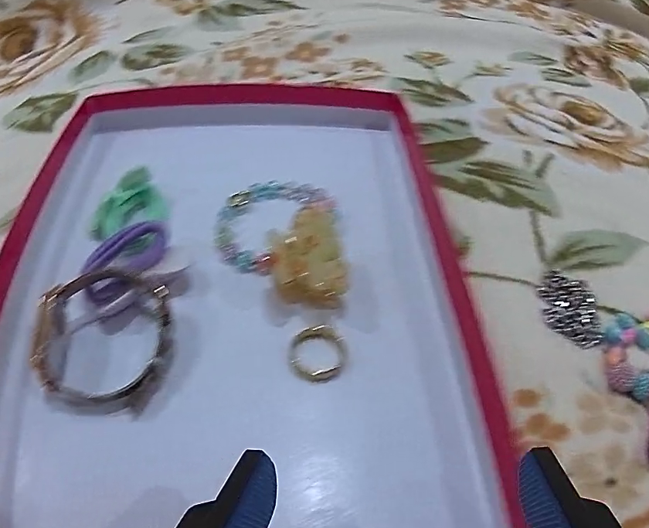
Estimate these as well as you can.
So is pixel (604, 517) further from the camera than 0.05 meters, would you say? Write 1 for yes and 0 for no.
1

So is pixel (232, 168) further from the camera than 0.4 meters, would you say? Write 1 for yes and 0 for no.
0

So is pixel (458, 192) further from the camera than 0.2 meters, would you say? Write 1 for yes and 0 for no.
1

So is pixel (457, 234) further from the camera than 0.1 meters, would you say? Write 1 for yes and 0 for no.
1

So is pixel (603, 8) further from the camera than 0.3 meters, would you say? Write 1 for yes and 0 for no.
1

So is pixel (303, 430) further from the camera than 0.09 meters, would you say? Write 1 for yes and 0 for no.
1

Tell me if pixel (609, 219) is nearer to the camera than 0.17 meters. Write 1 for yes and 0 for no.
0

